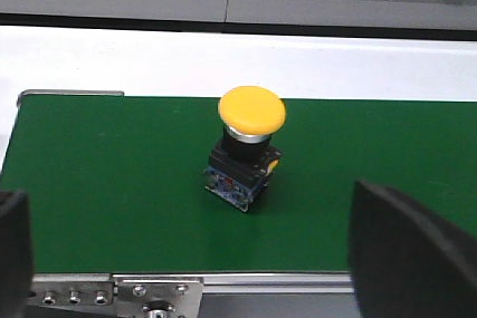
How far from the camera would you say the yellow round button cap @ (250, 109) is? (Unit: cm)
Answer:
29.7
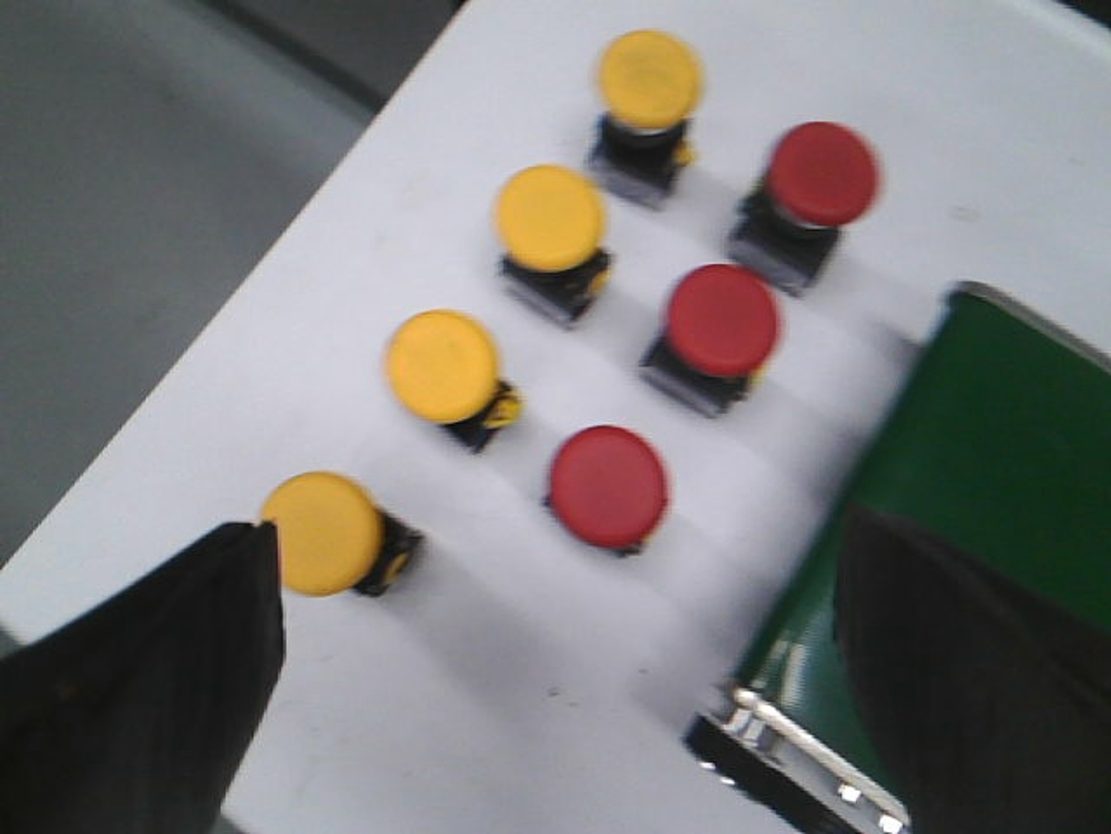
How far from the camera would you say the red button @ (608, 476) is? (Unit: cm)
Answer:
26.5
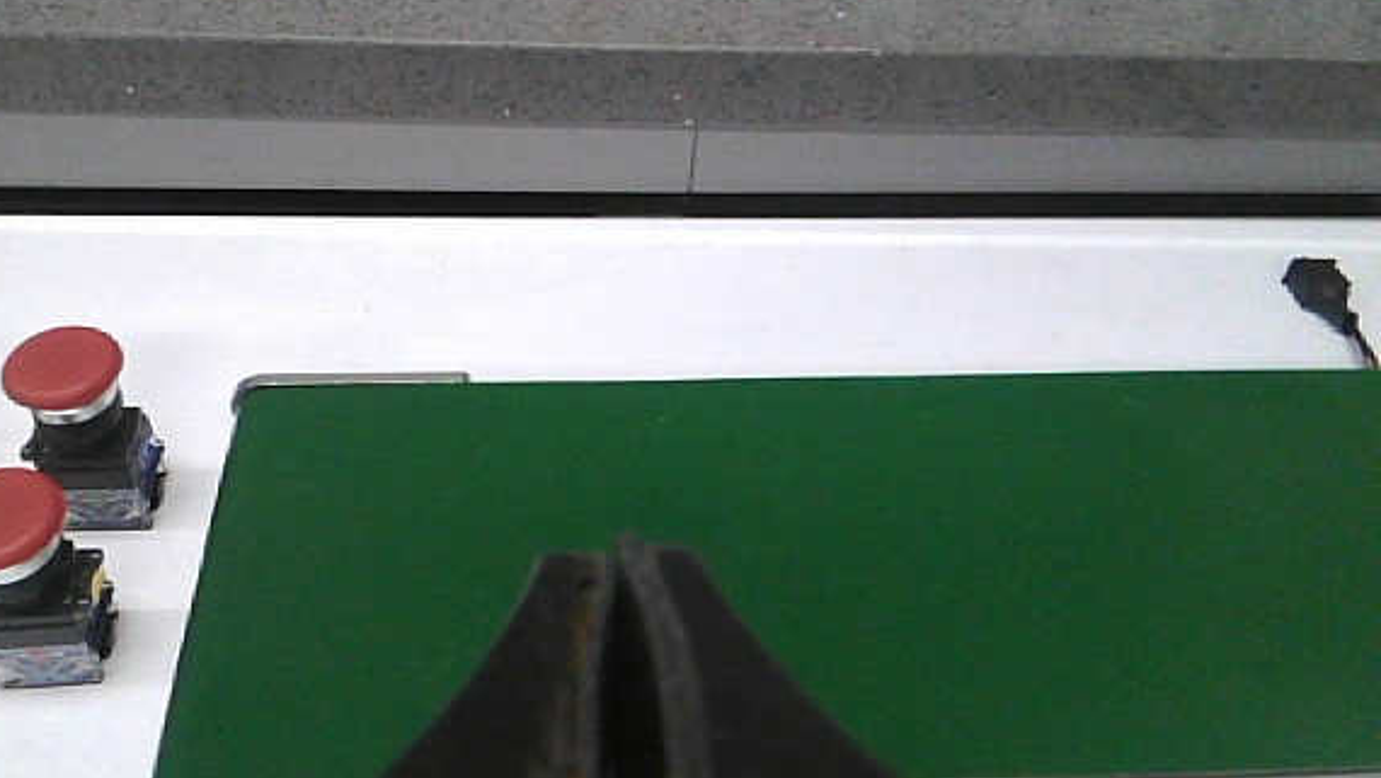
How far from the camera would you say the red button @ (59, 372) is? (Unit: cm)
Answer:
39.8
